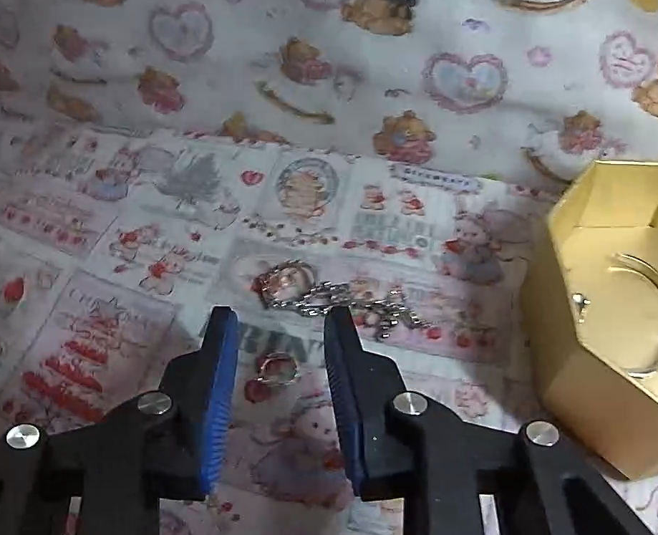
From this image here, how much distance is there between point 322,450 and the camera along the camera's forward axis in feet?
0.424

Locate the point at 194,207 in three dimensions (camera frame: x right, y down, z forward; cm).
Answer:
(-6.1, -2.7, 19.2)

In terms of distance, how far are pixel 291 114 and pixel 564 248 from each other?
143 millimetres

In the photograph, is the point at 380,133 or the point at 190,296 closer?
the point at 190,296

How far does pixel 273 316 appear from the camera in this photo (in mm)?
161

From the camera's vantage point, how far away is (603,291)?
0.160 meters

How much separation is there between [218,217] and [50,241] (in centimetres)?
8.2

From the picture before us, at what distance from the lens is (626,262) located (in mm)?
168

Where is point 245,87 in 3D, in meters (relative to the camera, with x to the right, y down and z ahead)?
(-0.040, -0.087, 0.197)

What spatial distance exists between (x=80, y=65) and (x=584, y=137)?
267mm

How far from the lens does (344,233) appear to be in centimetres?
18.4

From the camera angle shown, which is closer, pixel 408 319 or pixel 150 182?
pixel 408 319

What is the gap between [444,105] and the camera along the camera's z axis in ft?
0.591

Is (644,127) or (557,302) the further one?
(644,127)

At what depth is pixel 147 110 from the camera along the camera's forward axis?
0.219m

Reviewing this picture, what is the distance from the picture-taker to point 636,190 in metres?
0.164

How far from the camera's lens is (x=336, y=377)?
0.102 metres

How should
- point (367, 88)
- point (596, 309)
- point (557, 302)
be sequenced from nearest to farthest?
point (557, 302)
point (596, 309)
point (367, 88)

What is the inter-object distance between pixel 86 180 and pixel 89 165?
13 mm

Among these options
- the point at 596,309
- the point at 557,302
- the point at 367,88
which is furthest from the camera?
the point at 367,88

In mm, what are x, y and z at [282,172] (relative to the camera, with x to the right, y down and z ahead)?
(-22, -45, 205)

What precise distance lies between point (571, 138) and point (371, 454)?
17.1 cm

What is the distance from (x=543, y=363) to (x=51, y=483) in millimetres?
143
